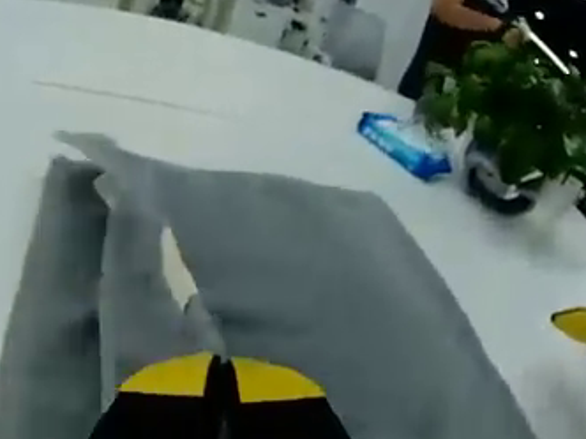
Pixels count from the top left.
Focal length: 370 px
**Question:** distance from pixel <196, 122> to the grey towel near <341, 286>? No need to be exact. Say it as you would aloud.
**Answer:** twenty-eight centimetres

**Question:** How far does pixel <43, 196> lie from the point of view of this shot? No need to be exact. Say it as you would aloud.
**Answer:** twenty-three centimetres

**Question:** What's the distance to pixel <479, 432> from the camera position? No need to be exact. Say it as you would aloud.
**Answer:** twenty-two centimetres

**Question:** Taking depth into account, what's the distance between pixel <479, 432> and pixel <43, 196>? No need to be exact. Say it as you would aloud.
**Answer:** thirty-eight centimetres

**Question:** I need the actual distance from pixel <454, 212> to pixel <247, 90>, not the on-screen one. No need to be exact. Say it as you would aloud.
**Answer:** thirty-nine centimetres

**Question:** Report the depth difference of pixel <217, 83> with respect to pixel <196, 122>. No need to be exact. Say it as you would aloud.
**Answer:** fourteen centimetres

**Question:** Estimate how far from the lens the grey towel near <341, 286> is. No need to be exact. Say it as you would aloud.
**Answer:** twenty-nine centimetres

